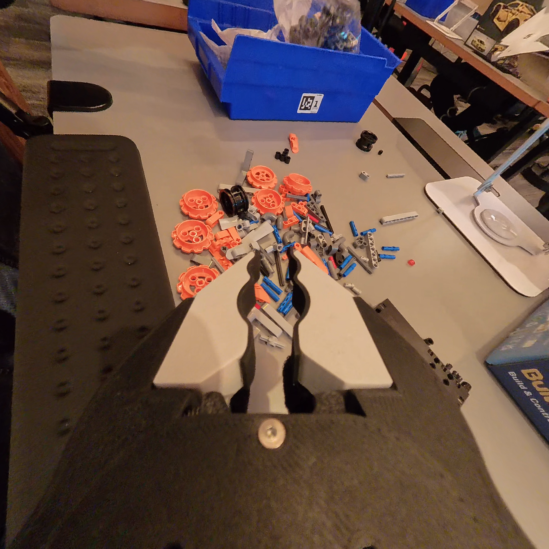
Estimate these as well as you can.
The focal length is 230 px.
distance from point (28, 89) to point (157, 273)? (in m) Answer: 1.956 metres.
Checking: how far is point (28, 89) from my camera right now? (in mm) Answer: 1280 millimetres.
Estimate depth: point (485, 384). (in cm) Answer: 23.9 centimetres.
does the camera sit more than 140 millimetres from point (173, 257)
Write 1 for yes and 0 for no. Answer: 1
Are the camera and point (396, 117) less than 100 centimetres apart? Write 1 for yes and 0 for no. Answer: 1
